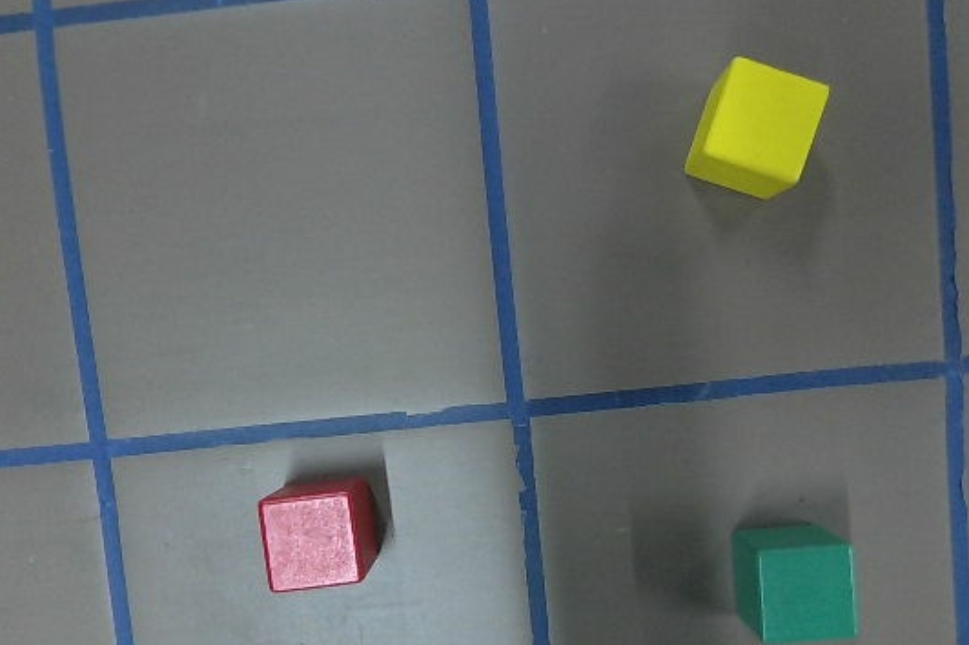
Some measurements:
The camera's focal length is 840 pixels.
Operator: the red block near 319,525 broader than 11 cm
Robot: No
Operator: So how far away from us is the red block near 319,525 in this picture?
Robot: That's 439 mm.
